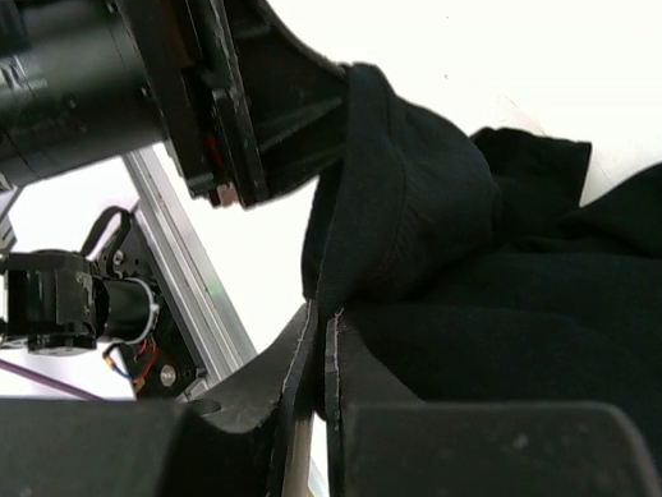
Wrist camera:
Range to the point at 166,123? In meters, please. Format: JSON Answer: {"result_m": 0.167}
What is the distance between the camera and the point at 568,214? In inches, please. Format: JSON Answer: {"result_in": 11.2}
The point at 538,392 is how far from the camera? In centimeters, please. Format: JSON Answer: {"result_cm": 25.5}
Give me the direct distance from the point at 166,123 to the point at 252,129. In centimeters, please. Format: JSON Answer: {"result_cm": 2.8}
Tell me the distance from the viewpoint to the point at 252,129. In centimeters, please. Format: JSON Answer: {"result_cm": 17.3}
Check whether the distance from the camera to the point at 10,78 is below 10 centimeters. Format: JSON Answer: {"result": false}
